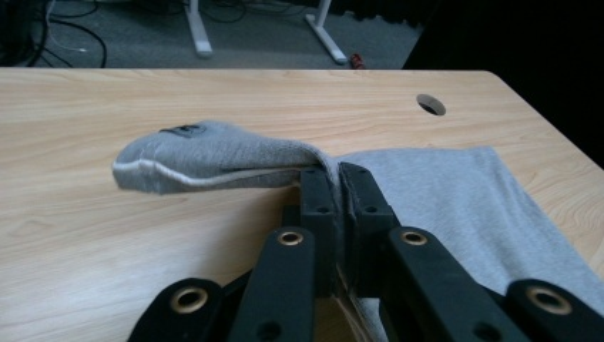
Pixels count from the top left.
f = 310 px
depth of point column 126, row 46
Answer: around 1350 mm
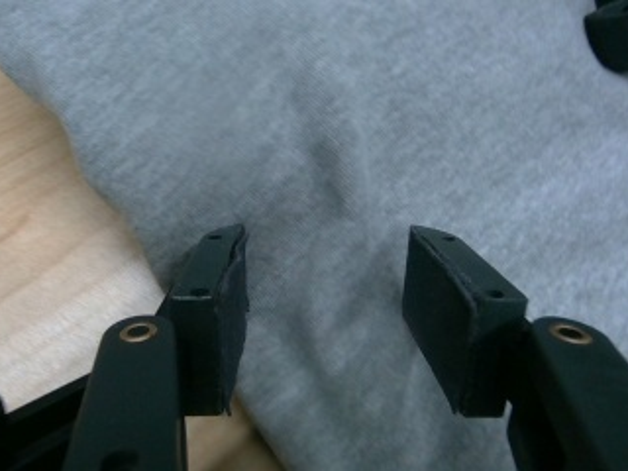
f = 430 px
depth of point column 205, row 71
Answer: around 119 mm
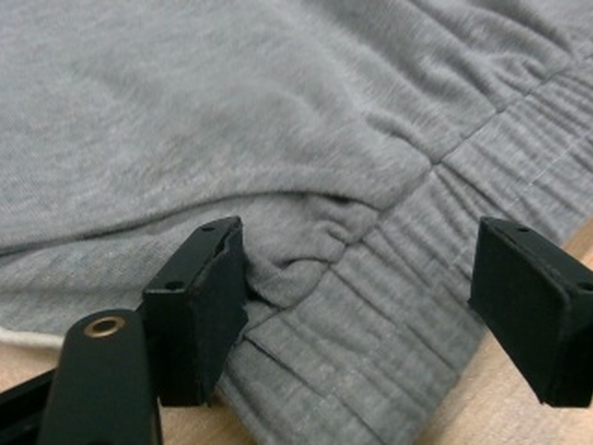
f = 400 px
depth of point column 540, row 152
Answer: around 126 mm
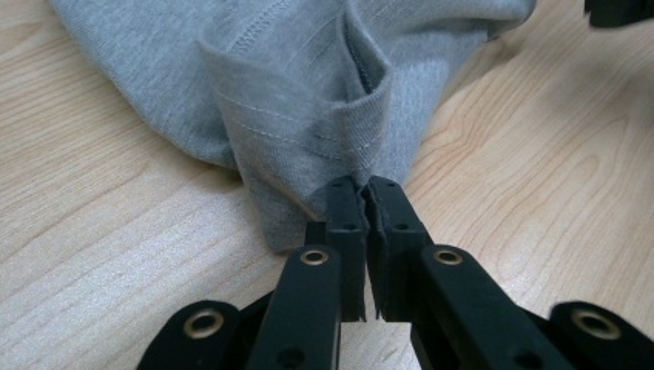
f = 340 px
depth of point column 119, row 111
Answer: around 143 mm
